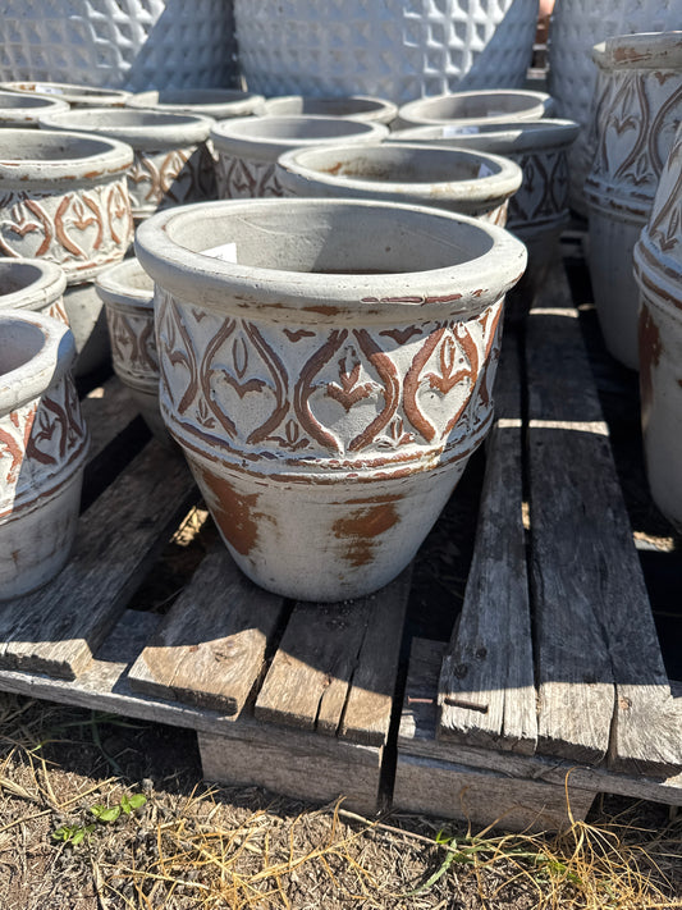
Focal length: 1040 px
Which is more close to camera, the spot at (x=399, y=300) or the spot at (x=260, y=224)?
Looks like the spot at (x=399, y=300).
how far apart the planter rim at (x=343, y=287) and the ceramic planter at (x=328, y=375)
Just about 8.5 cm.
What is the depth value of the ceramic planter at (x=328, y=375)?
About 92.9 cm from the camera.
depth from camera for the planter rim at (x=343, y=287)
I'd estimate 88.7 cm.
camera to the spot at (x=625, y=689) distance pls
Roughly 100.1 cm from the viewpoint.
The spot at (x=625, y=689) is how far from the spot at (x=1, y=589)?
Approximately 64.5 cm.
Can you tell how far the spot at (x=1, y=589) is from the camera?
Estimated at 109.9 cm.
